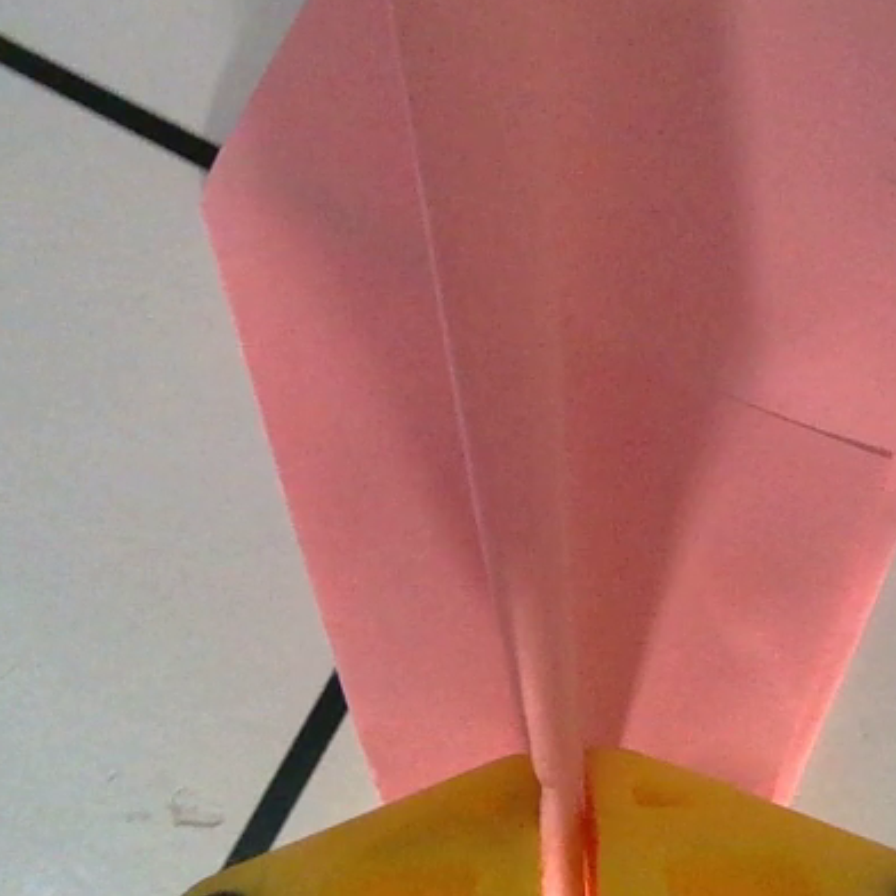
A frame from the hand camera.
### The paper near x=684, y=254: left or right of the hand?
Right.

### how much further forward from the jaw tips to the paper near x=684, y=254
4.0 cm.

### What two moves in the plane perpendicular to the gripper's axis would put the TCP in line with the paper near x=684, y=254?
1.4 cm to the right, 4.7 cm up.

